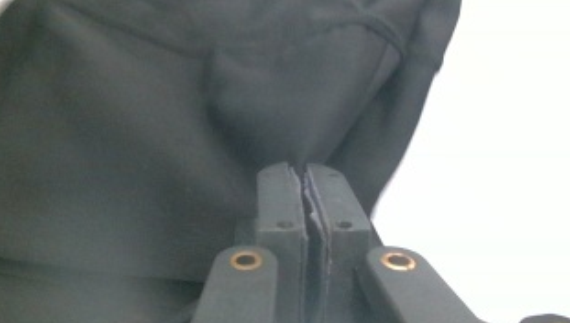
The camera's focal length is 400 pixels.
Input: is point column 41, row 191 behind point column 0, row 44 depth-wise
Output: Nope
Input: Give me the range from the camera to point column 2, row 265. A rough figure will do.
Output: 5 inches.
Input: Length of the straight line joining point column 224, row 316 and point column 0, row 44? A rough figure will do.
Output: That's roughly 8 inches.
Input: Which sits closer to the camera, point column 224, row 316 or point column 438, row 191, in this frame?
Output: Point column 224, row 316 is nearer the lens.
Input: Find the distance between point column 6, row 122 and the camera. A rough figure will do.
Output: Looks like 7 inches.
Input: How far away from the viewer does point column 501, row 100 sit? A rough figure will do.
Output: 7 inches from the camera.
